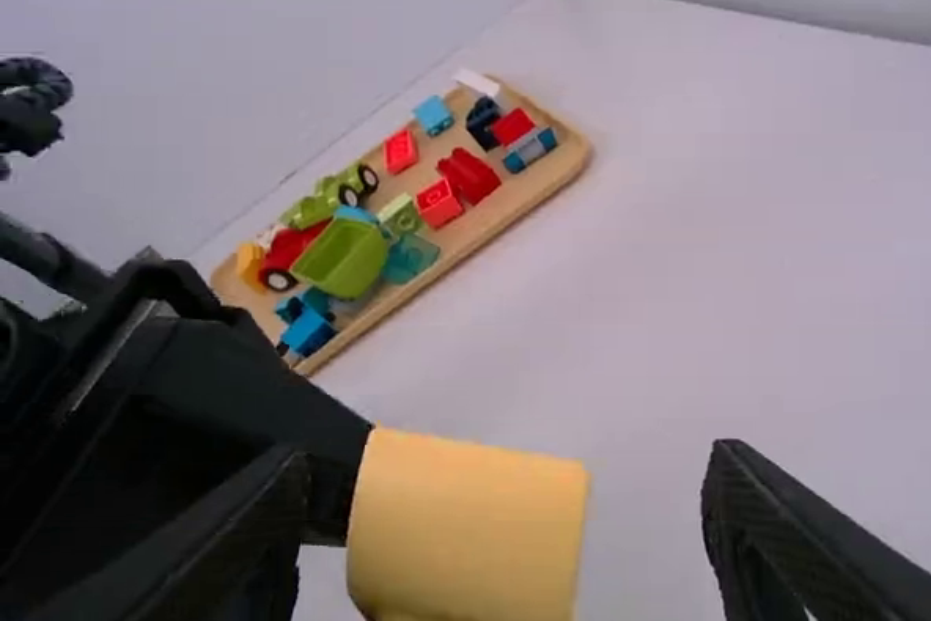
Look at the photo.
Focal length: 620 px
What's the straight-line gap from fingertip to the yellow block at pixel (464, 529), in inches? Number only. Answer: 0.7
